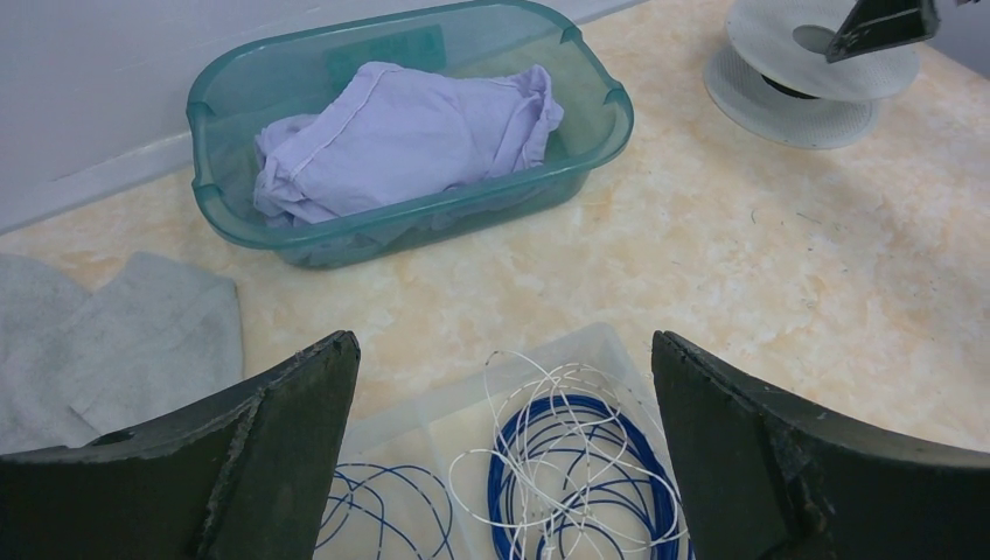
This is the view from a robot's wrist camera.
Prompt: Which half of the photo could be discarded by mistake without losing the part of the grey cloth @ (114, 355), right or left?
[A] left [B] right
Response: [B]

Prompt: If x were measured rightward from the left edge, which of the grey cloth @ (114, 355) and the image centre would have the higher x, the centre or the object?
[A] the centre [B] the object
Response: [A]

